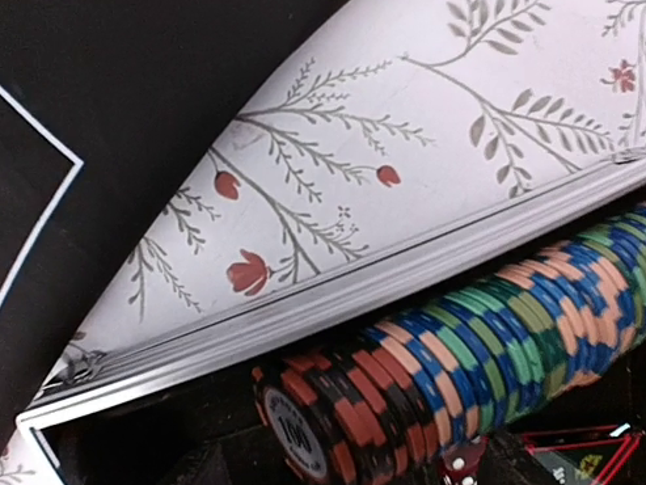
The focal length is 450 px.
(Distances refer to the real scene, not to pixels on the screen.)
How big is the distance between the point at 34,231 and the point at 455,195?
114 mm

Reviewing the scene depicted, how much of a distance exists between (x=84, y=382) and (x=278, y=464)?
56 mm

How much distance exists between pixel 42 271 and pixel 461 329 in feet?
0.32

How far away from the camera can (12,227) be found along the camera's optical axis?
91 mm

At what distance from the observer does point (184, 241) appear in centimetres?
11.6

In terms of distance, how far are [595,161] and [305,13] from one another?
111 mm

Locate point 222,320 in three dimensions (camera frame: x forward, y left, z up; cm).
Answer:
(11.3, 2.6, -2.0)

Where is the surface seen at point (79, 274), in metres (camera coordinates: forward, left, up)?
(0.096, 0.058, -0.008)

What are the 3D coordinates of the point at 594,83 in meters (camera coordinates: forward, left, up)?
(0.133, -0.097, 0.057)

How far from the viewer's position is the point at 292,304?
0.320 feet

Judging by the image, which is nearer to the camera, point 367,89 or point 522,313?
point 522,313

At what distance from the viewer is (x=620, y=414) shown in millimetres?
145

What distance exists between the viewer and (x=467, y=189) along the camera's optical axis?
12.8 centimetres

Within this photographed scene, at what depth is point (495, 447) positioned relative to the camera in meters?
0.09

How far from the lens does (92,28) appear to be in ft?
0.30

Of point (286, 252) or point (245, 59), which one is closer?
point (245, 59)

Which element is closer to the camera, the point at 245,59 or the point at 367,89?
the point at 245,59

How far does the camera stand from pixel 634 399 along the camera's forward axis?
14.3 centimetres

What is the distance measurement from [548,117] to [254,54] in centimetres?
9.6

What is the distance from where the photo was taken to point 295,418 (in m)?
0.10
